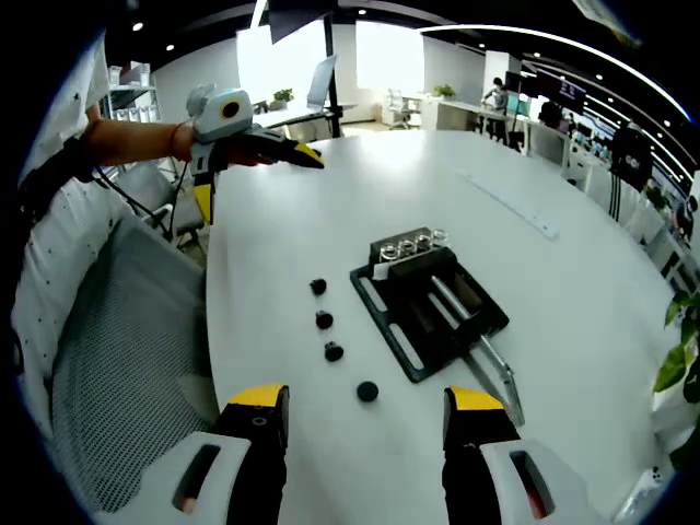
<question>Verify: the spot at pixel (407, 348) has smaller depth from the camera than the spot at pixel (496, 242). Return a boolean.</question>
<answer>True</answer>
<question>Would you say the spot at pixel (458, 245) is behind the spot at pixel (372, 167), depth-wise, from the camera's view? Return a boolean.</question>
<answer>False</answer>
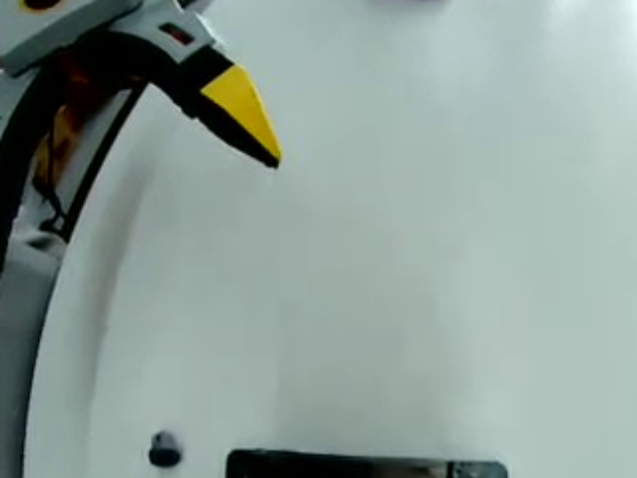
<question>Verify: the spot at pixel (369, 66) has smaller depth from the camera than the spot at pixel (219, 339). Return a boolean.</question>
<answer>False</answer>
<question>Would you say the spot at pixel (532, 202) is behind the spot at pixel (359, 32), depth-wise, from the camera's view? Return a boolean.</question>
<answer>False</answer>
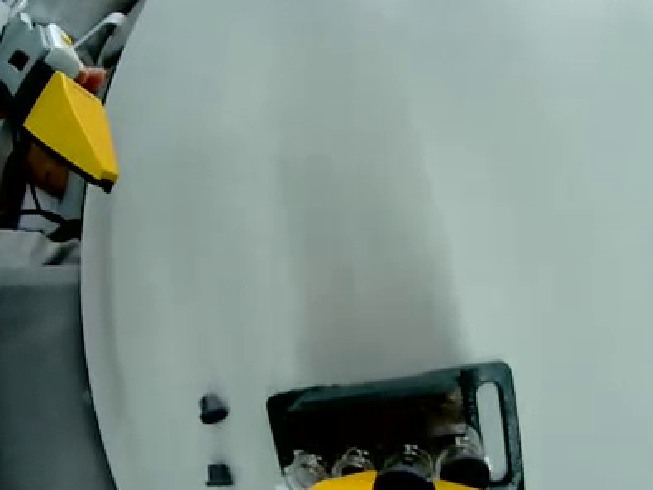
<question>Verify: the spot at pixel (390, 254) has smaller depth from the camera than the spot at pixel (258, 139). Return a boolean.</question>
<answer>True</answer>
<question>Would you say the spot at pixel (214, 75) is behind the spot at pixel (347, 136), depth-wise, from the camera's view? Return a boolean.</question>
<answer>True</answer>
